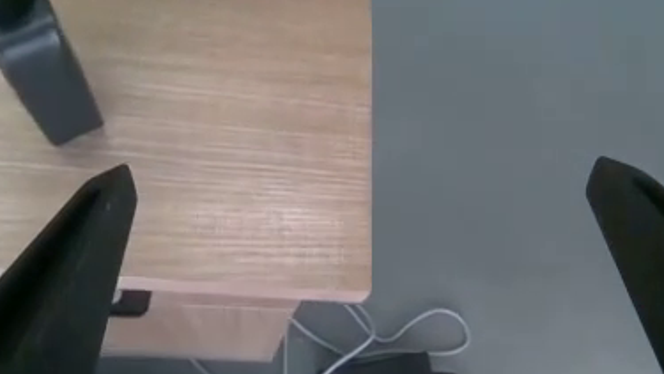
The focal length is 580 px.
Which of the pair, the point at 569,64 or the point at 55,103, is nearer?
the point at 55,103

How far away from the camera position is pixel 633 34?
4.825ft

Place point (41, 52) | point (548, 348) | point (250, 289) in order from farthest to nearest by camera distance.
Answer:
point (548, 348)
point (250, 289)
point (41, 52)

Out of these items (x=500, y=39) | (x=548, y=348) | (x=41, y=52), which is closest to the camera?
(x=41, y=52)

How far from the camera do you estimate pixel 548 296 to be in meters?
1.153

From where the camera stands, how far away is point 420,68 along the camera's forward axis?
1.333 metres

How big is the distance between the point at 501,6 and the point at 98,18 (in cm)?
125.0

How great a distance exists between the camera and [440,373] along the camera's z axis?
1.056 meters

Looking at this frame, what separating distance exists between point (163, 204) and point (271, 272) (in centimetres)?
7.6

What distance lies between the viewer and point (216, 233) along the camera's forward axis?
33.8 cm

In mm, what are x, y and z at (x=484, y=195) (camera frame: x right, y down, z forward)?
(318, 20, 1223)

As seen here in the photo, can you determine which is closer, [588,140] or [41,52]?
[41,52]

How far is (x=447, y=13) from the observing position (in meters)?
1.410

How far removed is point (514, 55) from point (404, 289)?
2.119 ft

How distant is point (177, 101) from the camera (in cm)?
36.6

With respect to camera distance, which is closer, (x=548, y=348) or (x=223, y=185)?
(x=223, y=185)

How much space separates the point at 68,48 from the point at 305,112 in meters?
0.151

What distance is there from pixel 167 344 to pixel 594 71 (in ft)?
3.868

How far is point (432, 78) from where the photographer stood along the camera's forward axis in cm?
132.5

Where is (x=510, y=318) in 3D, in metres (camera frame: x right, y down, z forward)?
(0.346, 0.255, 1.122)

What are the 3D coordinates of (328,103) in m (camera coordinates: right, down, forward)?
(-0.003, -0.055, 0.385)

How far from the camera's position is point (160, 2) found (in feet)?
1.292

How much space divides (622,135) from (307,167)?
1.194 meters
